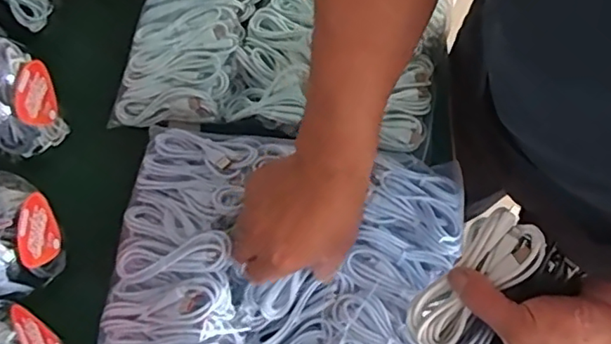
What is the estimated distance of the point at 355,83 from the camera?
15.73 inches

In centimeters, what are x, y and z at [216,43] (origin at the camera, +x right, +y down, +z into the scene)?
(-9.6, -14.4, 64.2)

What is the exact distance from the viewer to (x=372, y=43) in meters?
0.387

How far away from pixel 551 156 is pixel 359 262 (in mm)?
234

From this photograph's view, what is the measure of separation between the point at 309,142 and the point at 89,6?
1.561ft

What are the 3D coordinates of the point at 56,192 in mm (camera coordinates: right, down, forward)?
(-286, 23, 694)

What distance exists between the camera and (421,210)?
0.568 meters

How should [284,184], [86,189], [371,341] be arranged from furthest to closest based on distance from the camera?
[86,189]
[371,341]
[284,184]

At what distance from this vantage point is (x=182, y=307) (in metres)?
0.528

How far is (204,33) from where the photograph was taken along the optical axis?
0.645 metres

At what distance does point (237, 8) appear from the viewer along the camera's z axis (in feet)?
2.271

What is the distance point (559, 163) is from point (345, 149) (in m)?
0.155

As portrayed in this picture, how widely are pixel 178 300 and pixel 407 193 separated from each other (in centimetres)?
24.0

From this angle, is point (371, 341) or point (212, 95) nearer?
point (371, 341)

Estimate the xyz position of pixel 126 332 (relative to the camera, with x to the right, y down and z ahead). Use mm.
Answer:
(-164, 150, 550)

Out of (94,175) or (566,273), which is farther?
(94,175)

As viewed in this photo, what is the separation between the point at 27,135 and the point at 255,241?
1.019 feet

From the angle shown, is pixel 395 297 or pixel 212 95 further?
pixel 212 95

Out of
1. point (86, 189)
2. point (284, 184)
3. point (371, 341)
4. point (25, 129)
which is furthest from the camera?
point (86, 189)

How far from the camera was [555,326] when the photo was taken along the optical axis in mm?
346

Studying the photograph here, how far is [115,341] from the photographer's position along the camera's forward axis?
0.555 meters

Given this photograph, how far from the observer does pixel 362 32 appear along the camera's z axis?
38.1cm

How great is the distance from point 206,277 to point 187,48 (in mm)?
263
